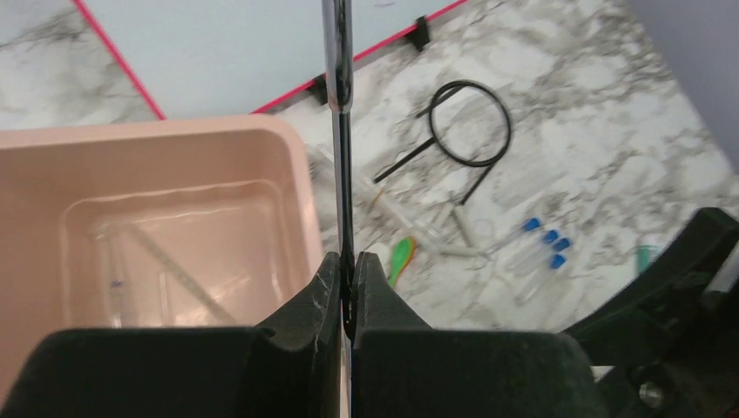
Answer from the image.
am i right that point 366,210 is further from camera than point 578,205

nope

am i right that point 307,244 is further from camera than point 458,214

nope

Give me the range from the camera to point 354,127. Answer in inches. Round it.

17 inches

